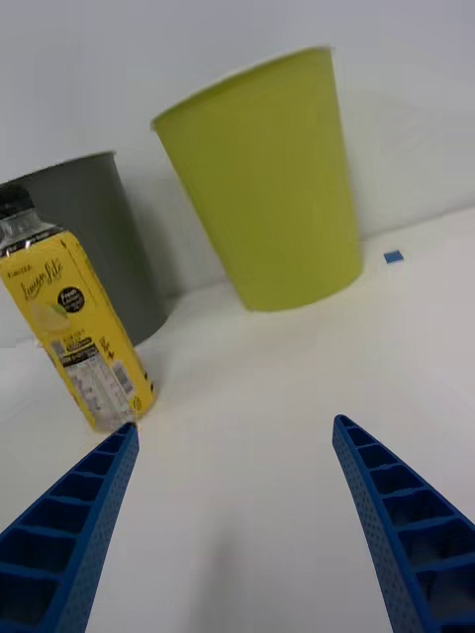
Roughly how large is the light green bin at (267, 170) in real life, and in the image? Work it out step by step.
True span ≈ 23.1 cm
Opposite edges: (236, 76), (330, 293)
Apparent span = √((330 - 236)² + (293 - 76)²) = 236 px
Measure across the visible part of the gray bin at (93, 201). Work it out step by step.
True span ≈ 23.1 cm
Opposite edges: (62, 163), (165, 314)
Apparent span = √((165 - 62)² + (314 - 163)²) = 183 px
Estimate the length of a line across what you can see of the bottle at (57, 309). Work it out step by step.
True span ≈ 6.0 cm
Opposite edges: (30, 326), (100, 285)
Apparent span = √((100 - 30)² + (326 - 285)²) = 81 px
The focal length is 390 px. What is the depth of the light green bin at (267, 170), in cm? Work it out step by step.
Depth = focal length · true span / apparent span = 390 · 23.1 / 236 = 38.2 cm
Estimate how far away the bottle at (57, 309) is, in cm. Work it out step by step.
Depth = focal length · true span / apparent span = 390 · 6.0 / 81 = 28.9 cm
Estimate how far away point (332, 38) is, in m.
0.467
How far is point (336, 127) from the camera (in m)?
0.391
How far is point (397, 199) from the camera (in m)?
0.544
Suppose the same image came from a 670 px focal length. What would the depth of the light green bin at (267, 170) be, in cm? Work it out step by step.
Depth = focal length · true span / apparent span = 670 · 23.1 / 236 = 65.6 cm
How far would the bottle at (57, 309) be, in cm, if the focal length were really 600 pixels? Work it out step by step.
Depth = focal length · true span / apparent span = 600 · 6.0 / 81 = 44.4 cm
